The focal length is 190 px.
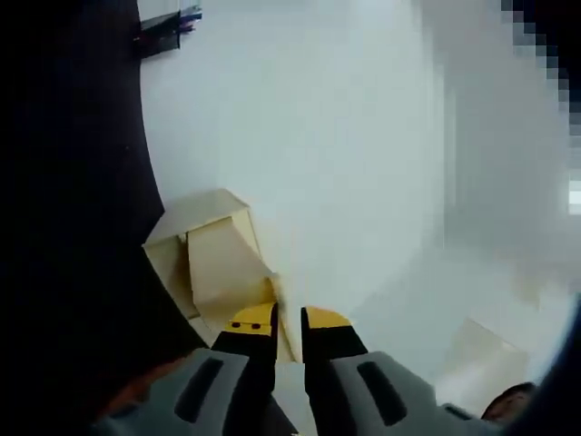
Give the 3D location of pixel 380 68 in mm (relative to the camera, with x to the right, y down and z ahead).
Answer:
(328, -565, 507)

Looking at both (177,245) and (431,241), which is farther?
(431,241)

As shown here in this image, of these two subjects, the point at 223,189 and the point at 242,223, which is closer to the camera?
the point at 242,223

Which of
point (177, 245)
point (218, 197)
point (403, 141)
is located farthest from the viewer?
point (403, 141)

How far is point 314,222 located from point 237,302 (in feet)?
1.515

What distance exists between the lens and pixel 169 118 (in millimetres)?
297

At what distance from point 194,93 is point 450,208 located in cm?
133.7

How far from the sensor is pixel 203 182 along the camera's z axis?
37.8 cm

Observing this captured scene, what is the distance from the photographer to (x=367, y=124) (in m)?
0.545

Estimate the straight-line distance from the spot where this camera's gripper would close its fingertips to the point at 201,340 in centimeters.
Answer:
23.6

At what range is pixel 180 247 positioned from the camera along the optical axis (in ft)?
0.656

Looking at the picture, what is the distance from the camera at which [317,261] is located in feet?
1.989

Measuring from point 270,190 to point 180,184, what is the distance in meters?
0.213

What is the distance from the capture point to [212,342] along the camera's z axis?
25.0cm

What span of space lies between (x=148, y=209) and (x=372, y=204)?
0.661 meters

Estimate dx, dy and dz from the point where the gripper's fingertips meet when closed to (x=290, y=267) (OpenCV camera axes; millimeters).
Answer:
(-7, 97, 439)

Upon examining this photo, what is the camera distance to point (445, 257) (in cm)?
92.2

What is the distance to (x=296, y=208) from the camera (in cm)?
51.3

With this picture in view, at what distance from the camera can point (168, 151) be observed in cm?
31.9

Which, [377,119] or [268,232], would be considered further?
[377,119]

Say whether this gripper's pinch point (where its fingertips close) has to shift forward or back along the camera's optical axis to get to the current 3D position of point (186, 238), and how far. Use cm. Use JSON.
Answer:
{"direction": "forward", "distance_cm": 7.7}

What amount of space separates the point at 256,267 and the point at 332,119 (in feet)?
1.635

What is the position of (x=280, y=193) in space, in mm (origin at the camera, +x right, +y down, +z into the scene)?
(-33, -60, 479)

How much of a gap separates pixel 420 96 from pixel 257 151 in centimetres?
85.7

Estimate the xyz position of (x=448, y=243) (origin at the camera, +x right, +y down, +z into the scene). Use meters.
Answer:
(1.006, 0.168, 0.941)

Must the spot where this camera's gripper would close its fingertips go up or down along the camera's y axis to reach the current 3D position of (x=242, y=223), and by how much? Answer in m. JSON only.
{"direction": "up", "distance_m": 0.043}

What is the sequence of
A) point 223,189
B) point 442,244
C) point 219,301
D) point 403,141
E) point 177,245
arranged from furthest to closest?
point 442,244
point 403,141
point 223,189
point 177,245
point 219,301
